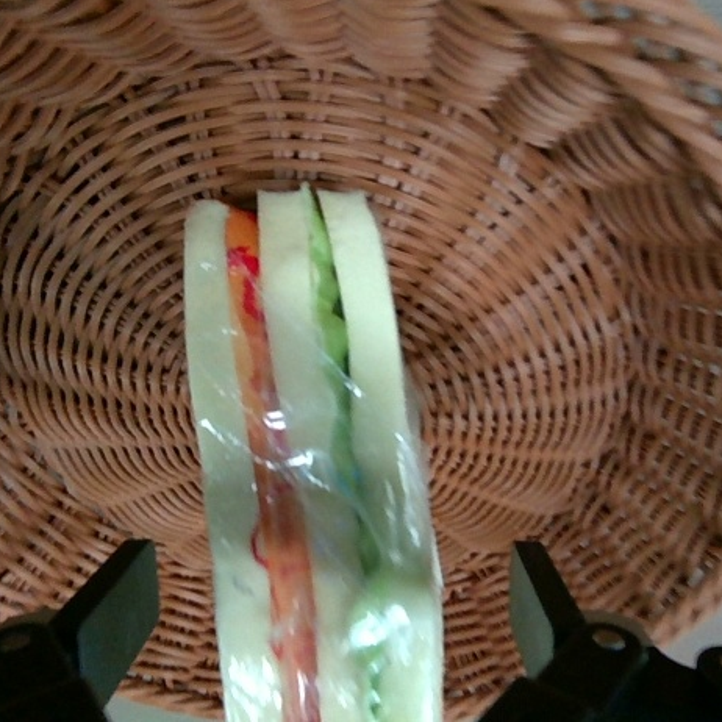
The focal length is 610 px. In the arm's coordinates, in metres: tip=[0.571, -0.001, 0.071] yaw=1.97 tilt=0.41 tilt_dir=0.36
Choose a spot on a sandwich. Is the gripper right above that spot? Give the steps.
Sandwich: at (310, 489)
Spot straight below the gripper: (339, 549)
Gap right in the picture: about -0.005 m
Gap up in the picture: about 0.031 m
Picture right, in the arm's axes = (cos(yaw), sin(yaw)) = (cos(1.97), sin(1.97)) = (-0.389, 0.921)
Picture up, in the arm's axes = (-sin(yaw), cos(yaw)) = (-0.921, -0.389)
Move = gap right * picture right + gap up * picture up = -0.005 * (-0.389, 0.921) + 0.031 * (-0.921, -0.389) = (-0.027, -0.017) m
Target = tip + move = (0.571, -0.001) + (-0.027, -0.017) = (0.544, -0.018) m
Distance to move = sqrt((-0.027)^2 + (-0.017)^2) = 0.032 m
Lined up (within 0.02 m)? 0.032 >= 0.02, so no
